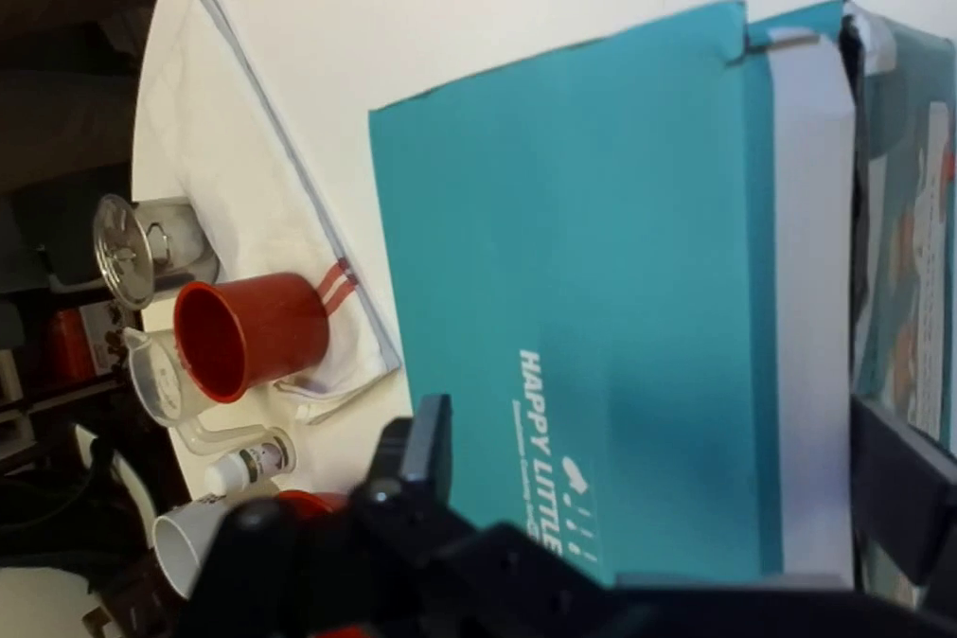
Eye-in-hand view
A ruler laid along the red cup seen at [279, 323] would read about 12 centimeters.
From the viewpoint of this photo, the red cup seen at [279, 323] is 50 centimeters away.
In reality, the red cup seen at [279, 323] is 8 centimeters wide.
The estimated depth of the lid seen at [582, 208] from the camera is 17 centimeters.
